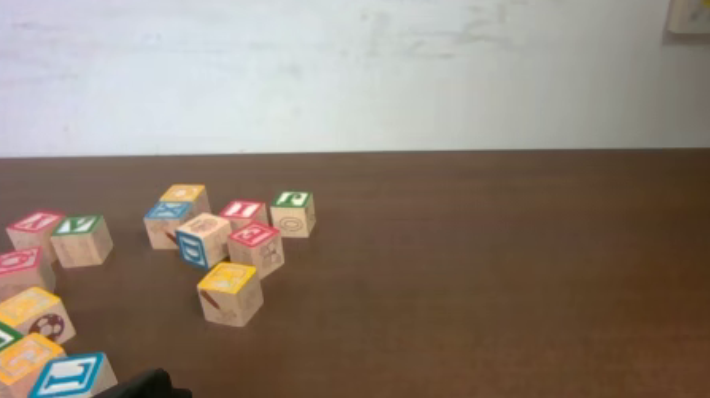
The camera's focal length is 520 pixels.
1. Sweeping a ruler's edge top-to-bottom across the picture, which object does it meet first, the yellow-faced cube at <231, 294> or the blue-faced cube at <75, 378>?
the yellow-faced cube
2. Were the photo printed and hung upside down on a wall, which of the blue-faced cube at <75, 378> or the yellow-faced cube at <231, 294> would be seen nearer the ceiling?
the blue-faced cube
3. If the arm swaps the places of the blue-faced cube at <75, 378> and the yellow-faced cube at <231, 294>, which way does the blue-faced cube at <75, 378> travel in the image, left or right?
right
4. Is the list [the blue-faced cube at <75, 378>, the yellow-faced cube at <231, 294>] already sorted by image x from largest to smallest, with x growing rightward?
no
